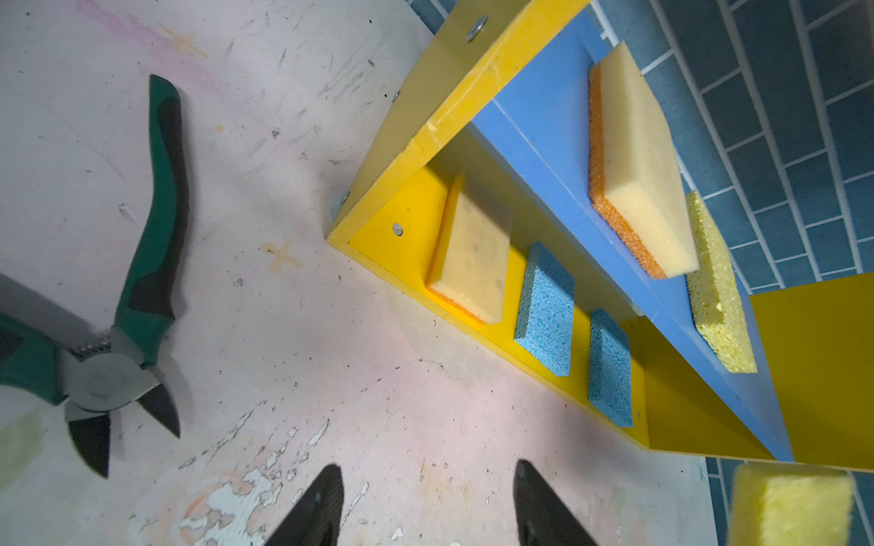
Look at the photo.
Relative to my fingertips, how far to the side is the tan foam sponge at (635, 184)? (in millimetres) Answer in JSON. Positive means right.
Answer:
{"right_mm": 93}
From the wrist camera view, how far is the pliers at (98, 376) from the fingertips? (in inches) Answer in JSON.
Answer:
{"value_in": 5.5}
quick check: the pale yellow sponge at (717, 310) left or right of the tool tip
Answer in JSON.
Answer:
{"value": "right"}
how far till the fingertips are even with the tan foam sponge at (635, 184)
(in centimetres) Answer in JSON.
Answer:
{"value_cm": 7.7}
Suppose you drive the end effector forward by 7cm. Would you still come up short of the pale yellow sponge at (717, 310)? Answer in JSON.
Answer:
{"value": true}
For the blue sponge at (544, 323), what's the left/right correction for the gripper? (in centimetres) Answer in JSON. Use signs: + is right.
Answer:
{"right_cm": 12.6}
